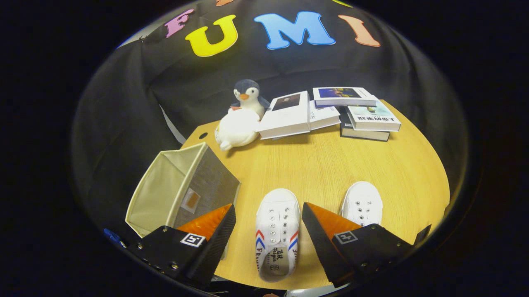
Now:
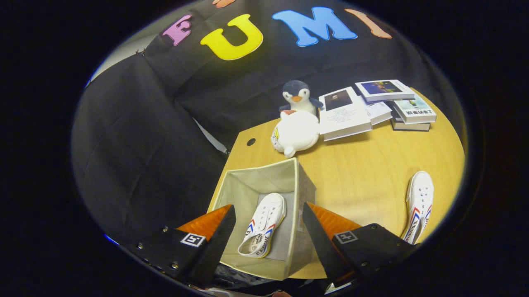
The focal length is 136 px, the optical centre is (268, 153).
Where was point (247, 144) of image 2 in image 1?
[199, 137]
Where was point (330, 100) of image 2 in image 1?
[280, 101]
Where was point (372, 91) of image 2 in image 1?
[325, 95]
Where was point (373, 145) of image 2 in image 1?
[311, 150]
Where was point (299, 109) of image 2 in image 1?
[246, 107]
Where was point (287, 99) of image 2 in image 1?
[236, 96]
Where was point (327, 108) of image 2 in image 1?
[274, 108]
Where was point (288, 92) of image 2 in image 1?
[237, 89]
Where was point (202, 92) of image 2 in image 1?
[173, 83]
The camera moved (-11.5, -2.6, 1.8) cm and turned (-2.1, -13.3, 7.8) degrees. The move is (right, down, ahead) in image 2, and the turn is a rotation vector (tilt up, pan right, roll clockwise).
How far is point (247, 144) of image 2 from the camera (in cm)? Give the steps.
In image 1: (199, 137)
Lens distortion: too large to triangulate
Estimated depth ≈ 71.4 cm
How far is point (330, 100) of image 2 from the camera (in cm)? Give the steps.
In image 1: (280, 101)
Lens distortion: too large to triangulate
Estimated depth ≈ 47.8 cm
